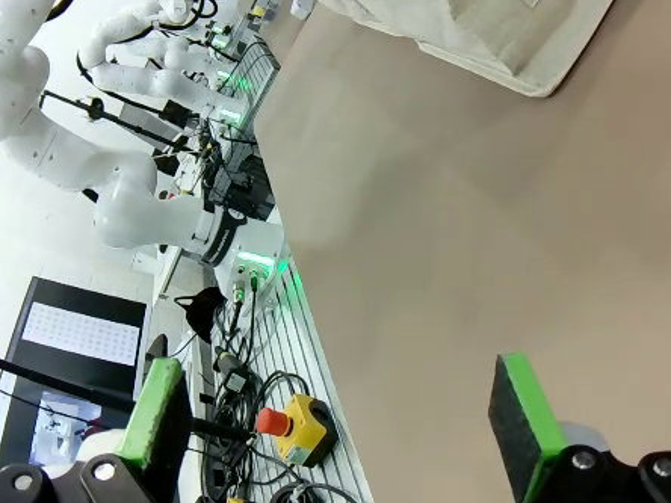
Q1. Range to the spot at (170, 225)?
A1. 105.2 centimeters

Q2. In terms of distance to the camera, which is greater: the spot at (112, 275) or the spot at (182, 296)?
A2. the spot at (112, 275)

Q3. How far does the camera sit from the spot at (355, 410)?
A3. 47.1 centimeters

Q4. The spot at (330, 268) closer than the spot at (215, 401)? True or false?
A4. true

